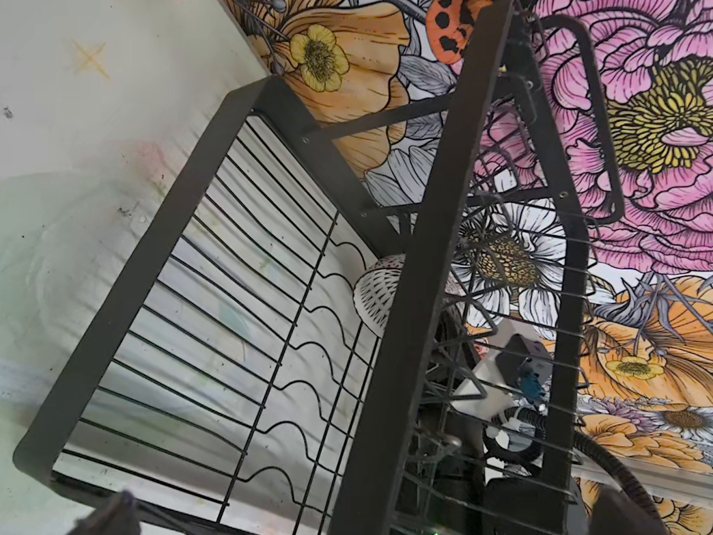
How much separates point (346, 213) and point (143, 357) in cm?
22.0

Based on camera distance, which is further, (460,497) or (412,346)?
(460,497)

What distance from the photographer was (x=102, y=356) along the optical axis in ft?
0.883

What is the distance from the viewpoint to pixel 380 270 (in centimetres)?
46.8

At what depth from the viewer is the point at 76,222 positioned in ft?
0.970

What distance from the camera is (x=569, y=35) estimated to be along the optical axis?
1.058 ft

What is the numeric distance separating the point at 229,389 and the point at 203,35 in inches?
10.63

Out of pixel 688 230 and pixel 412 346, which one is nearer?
pixel 412 346

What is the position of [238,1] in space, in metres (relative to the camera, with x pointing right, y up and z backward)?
(-0.104, 0.220, -0.406)

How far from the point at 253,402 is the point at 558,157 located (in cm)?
30.5

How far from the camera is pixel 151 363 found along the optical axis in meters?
0.335

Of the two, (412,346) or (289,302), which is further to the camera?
(289,302)

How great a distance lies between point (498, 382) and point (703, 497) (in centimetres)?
69.3

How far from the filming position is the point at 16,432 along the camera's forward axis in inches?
10.68

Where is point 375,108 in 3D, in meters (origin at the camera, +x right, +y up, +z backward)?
(0.019, 0.143, -0.438)

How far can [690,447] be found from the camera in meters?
0.726

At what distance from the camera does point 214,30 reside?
0.378 meters

